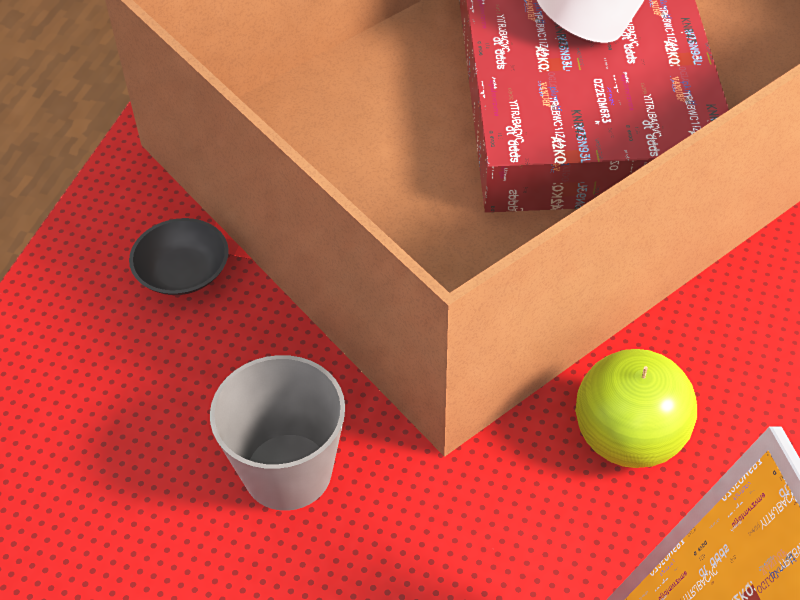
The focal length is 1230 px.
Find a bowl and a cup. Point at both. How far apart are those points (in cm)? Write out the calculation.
Bowl: at (178, 256), depth ≈ 96.6 cm
Cup: at (280, 428), depth ≈ 85.7 cm
Difference across the image ≈ 15.3 cm
Depth difference = 96.6 - 85.7 = 10.9 cm
Total distance = sqrt(difference across the image^2 + depth difference^2) = sqrt(15.3^2 + 10.9^2) = 18.8 cm
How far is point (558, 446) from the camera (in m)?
0.858
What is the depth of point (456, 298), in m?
0.724
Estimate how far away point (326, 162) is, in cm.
103.0
